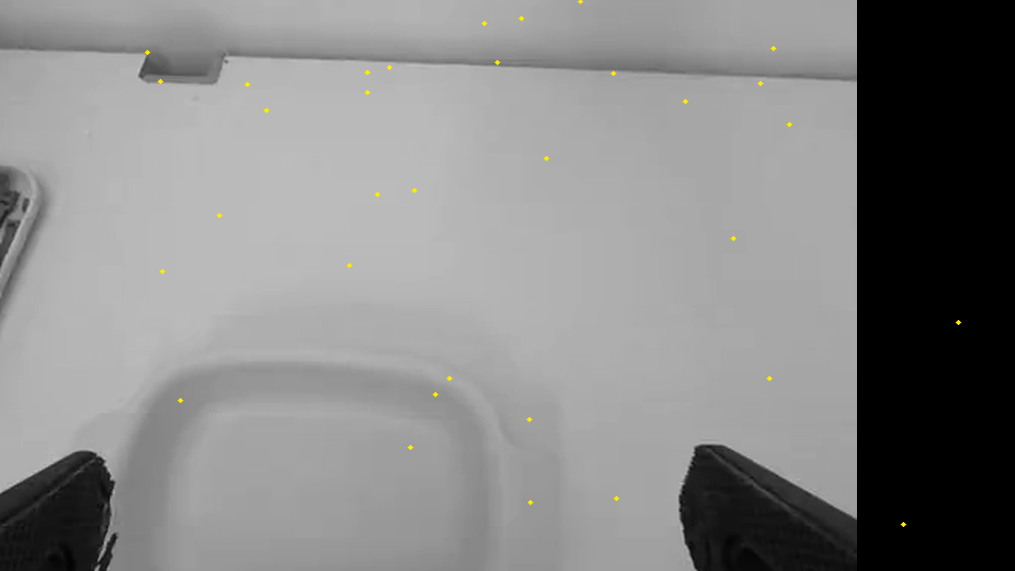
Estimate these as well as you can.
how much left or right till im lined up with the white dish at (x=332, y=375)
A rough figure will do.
left: 36 millimetres
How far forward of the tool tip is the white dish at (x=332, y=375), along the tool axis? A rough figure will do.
196 millimetres
